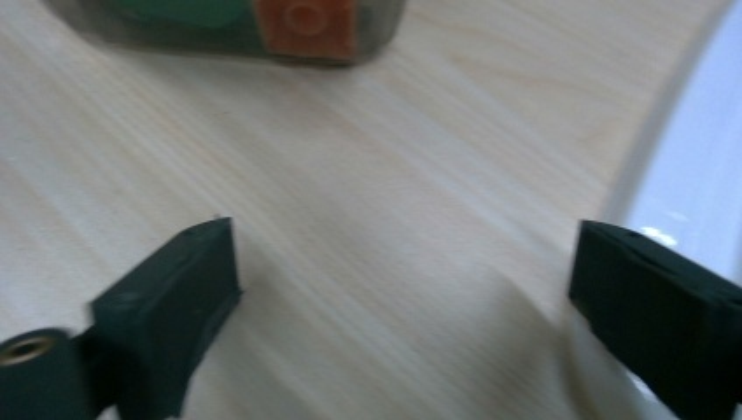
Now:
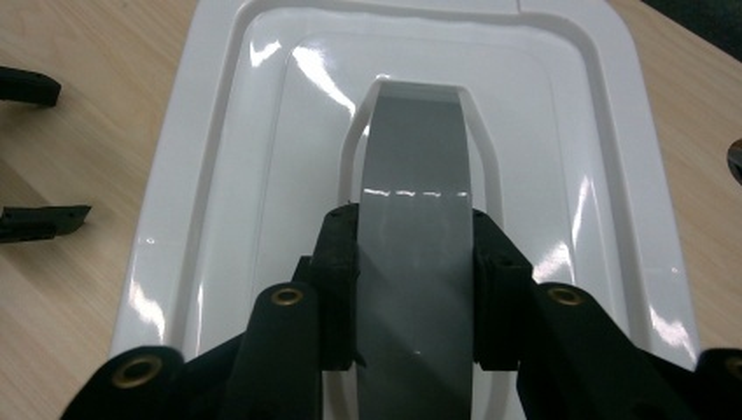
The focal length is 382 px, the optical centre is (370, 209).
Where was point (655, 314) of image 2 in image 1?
out of view
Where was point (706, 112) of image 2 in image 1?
out of view
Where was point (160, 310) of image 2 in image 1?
out of view
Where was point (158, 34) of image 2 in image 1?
out of view
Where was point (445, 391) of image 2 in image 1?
out of view
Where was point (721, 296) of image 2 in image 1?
out of view
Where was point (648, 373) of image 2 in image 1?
on the gripper
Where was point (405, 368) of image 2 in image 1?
out of view
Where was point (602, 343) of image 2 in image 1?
on the gripper
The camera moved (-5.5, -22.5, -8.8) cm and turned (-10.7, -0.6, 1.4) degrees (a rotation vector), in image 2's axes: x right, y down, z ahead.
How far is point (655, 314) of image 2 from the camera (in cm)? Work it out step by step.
Same point in image 1: out of view, so can't triangulate
Depth ≈ 9.7 cm
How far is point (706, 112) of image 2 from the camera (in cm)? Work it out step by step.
Same point in image 1: out of view, so can't triangulate
Depth ≈ 30.3 cm
